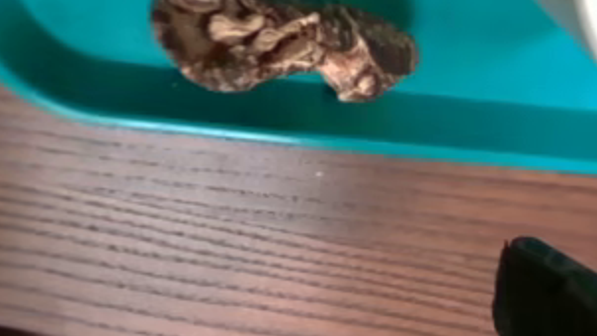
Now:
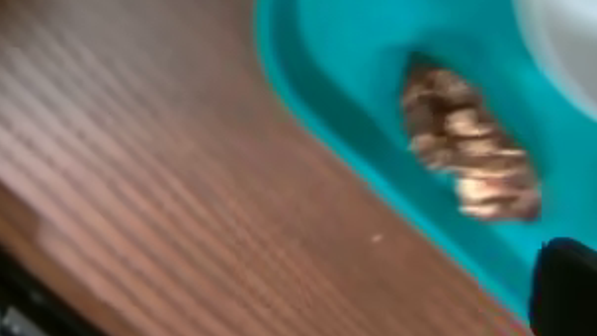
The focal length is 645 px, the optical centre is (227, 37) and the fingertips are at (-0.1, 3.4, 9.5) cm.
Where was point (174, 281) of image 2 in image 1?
[180, 321]
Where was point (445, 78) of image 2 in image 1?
out of view
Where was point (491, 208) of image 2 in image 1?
[365, 82]
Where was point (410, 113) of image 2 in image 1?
[169, 54]
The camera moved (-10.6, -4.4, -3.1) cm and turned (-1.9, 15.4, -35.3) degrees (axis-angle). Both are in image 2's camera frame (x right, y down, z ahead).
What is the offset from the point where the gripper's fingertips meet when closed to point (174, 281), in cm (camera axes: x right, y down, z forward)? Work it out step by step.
Same point in image 1: (180, 321)
Lens distortion: small
With the camera's turn undone = (180, 321) rotated by (1.9, -15.4, 35.3) degrees = (-156, 182)
Disparity in x = -156 - 174 = -330 px
Pixels from centre = -156 - 227 = -383 px
Depth = (focal length × move right - pixels from centre × move ahead) / disparity = (645 × (-10.6) - (-383) × (-3.1)) / (-330) = (-6837 - 1187.3) / (-330) = -8024.3 / (-330) = 24.3 cm
Right of the camera = (x - centre x) × depth / focal length = (174 - 227) × 24.3 / 645 = -2.0 cm
Down from the camera = (y - centre y) × depth / focal length = (281 - 37) × 24.3 / 645 = 9.2 cm
Offset = (right, down, depth) - fingertips = (-2.0, 9.2, 24.3) - (-0.1, 3.4, 9.5) = (-1.9, 5.8, 14.8) cm
Between the fingers? no
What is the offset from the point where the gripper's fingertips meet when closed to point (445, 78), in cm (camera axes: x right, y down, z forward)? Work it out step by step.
Same point in image 1: out of view, so can't triangulate
Estimated depth ≈ 18.9 cm
Right of the camera = (x - centre x) × depth / focal length = (445 - 227) × 18.9 / 645 = 6.4 cm
Down from the camera = (y - centre y) × depth / focal length = (78 - 37) × 18.9 / 645 = 1.2 cm
Offset = (right, down, depth) - fingertips = (6.4, 1.2, 18.9) - (-0.1, 3.4, 9.5) = (6.5, -2.2, 9.4) cm
Between the fingers? no
